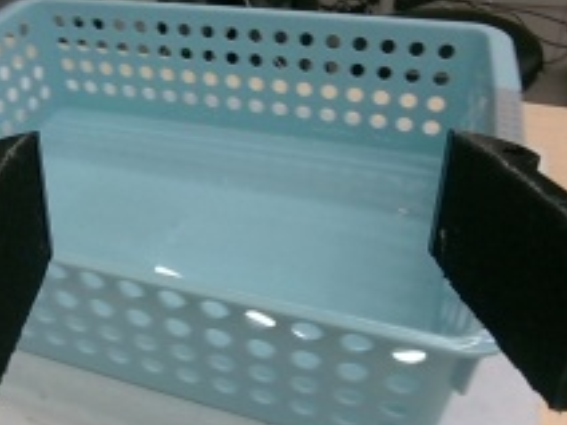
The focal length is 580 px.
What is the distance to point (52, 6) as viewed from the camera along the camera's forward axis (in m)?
0.362

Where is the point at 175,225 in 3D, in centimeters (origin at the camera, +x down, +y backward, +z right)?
(0.7, -31.9, -6.1)

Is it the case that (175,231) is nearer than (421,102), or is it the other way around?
(175,231)

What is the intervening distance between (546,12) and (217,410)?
2315mm

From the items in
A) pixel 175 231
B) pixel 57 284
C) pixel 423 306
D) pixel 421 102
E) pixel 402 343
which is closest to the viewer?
pixel 402 343

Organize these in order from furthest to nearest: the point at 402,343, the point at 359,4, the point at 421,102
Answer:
the point at 359,4, the point at 421,102, the point at 402,343

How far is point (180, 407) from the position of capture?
0.236 m

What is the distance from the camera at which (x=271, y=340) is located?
0.192 metres

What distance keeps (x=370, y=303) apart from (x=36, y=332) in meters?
0.152

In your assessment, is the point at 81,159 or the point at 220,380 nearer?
the point at 220,380

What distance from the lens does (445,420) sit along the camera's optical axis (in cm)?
23.7

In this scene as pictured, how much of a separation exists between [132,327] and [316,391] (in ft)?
0.229

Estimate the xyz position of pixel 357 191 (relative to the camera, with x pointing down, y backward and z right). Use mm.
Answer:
(-12, -344, 41)

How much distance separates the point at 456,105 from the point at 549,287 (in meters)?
0.278

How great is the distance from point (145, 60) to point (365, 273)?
0.659 feet

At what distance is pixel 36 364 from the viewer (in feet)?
0.813

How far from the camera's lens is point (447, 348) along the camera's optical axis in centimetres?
17.3

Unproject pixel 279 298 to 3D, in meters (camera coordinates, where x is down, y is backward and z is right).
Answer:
(0.041, -0.283, -0.003)

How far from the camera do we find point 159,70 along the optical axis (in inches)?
14.84

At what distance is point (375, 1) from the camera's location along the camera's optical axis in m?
2.101

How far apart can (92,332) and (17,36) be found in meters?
0.234

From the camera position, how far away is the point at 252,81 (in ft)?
1.209
